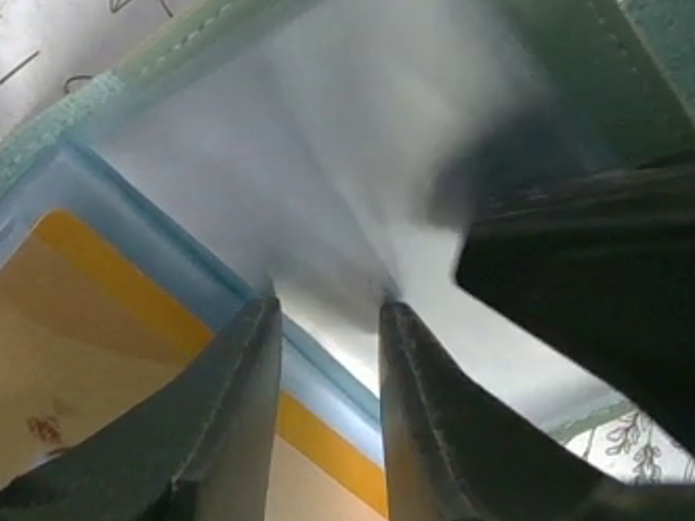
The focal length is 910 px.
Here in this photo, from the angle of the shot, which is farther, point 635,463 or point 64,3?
point 635,463

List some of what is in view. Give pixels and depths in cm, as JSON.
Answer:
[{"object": "whitish panel", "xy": [349, 129], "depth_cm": 13.0}, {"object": "tan-orange credit card", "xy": [13, 360], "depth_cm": 13.5}]

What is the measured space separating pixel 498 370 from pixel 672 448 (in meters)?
0.08

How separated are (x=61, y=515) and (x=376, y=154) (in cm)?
7.9

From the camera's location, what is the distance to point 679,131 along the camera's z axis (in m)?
0.12

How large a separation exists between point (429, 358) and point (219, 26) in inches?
2.06

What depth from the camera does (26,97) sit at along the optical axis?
0.14m

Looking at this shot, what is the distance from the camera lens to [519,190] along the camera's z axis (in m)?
0.13

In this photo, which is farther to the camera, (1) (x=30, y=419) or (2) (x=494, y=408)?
(1) (x=30, y=419)

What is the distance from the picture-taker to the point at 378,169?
0.14m

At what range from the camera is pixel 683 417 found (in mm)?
117

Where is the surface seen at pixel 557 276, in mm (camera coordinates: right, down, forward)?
(27, 2, 116)

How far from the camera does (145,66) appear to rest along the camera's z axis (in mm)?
127

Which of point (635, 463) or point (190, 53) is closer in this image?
point (190, 53)

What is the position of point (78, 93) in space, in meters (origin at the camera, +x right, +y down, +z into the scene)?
(-0.042, -0.026, 0.138)

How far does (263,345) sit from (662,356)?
55mm

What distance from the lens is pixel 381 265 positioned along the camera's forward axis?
149mm

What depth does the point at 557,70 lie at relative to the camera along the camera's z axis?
0.386 feet
